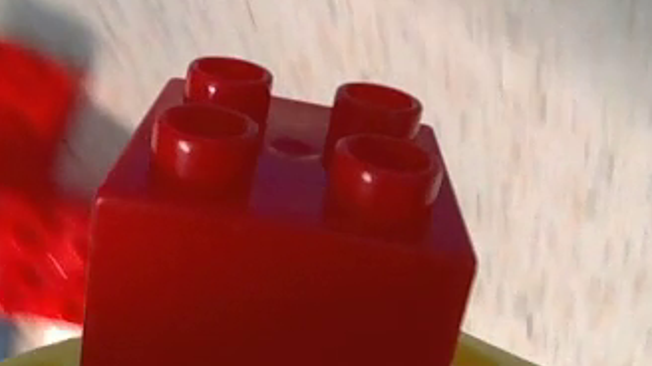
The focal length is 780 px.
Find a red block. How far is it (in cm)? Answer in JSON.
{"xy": [277, 239], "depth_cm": 6.4}
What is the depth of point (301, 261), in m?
0.064
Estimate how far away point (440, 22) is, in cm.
20.7
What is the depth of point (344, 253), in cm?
6.4
